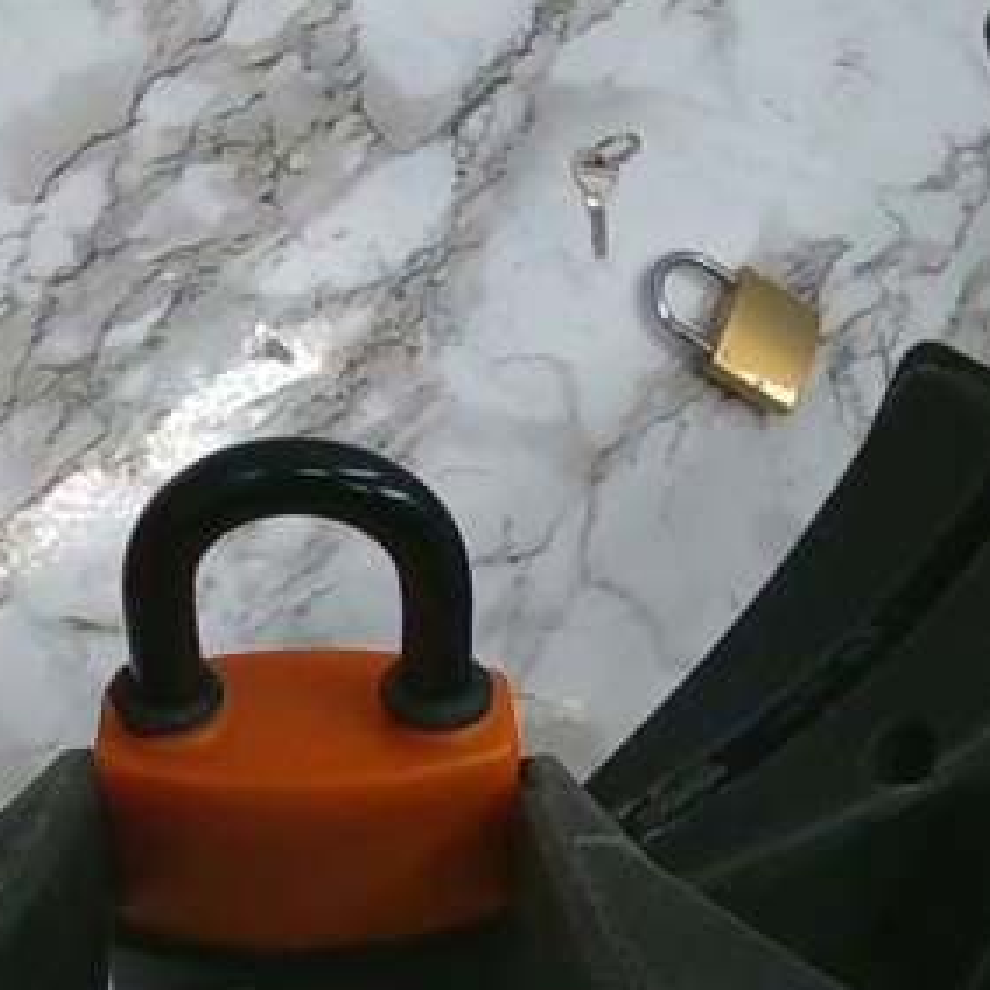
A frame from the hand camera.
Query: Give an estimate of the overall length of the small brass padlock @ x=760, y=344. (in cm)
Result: 5.8 centimeters
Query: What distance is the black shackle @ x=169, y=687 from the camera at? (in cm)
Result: 13.2 centimeters
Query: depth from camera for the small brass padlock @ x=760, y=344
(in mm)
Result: 418 millimeters
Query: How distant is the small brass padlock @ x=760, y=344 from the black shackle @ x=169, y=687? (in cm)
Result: 33.0 centimeters
